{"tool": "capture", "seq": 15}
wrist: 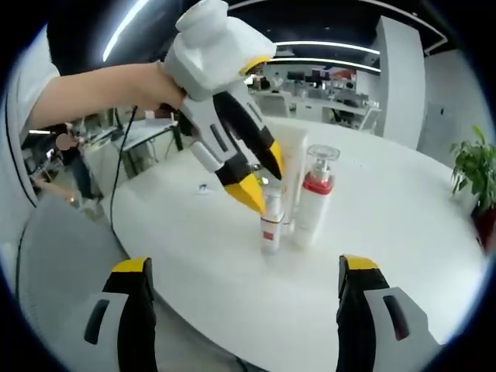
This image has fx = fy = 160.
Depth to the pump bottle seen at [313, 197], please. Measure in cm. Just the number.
19.1
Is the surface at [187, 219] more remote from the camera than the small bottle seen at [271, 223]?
yes
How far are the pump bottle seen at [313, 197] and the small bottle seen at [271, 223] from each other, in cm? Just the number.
6.3
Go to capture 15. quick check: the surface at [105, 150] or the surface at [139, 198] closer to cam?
surface at [139, 198]
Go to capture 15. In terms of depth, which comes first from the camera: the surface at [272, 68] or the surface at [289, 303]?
surface at [289, 303]
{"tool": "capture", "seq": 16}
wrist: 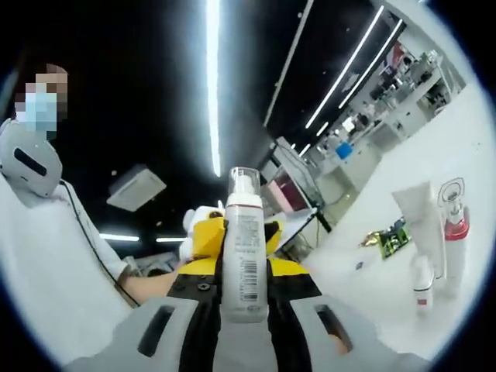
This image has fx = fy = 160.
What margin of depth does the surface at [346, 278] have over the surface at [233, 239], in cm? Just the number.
20.0
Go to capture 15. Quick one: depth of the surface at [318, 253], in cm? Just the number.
24.1
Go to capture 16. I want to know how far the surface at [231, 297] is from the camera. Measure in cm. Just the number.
8.0
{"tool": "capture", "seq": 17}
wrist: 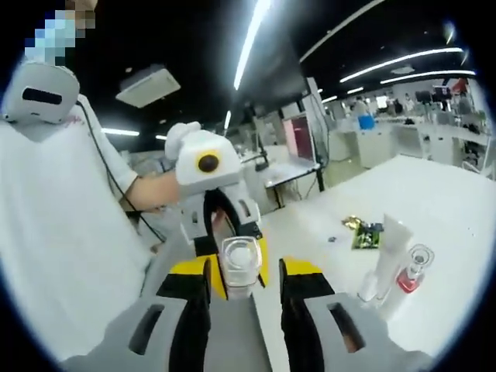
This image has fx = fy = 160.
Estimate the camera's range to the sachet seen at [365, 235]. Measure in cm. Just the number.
35.8
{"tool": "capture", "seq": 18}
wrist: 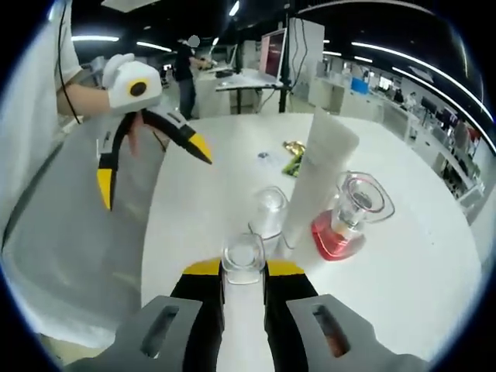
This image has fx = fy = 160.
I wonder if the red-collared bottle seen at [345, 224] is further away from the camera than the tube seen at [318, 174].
no
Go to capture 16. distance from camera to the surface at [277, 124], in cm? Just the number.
420.5
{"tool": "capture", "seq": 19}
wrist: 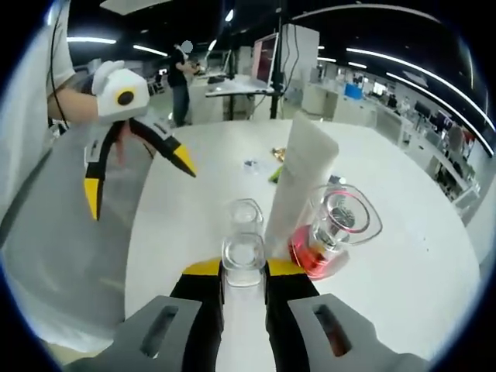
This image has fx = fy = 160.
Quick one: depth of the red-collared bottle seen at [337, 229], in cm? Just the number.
7.0
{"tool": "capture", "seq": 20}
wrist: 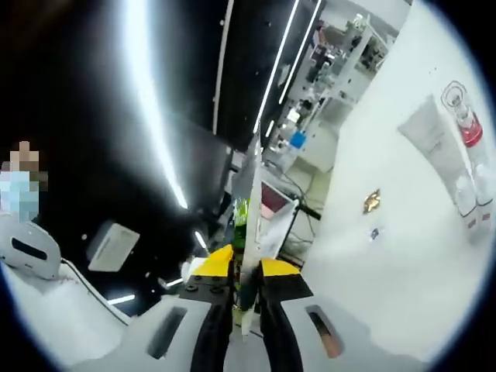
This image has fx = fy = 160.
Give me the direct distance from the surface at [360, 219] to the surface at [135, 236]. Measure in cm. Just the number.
295.4
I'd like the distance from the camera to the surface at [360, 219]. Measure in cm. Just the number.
36.3
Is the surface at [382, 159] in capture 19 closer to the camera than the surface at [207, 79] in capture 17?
yes
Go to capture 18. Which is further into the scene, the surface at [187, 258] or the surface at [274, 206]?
surface at [187, 258]
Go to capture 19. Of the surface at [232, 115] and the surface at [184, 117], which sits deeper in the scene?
surface at [184, 117]
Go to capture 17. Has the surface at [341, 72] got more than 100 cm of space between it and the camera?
yes
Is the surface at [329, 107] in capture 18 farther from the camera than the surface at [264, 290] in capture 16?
yes
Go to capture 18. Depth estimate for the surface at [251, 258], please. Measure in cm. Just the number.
9.9
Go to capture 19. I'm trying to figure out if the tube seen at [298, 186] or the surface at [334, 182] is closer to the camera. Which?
tube seen at [298, 186]
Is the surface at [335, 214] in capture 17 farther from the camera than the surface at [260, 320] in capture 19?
yes
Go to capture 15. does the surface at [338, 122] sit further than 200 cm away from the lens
yes
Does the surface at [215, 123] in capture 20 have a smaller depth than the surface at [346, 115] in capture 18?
no
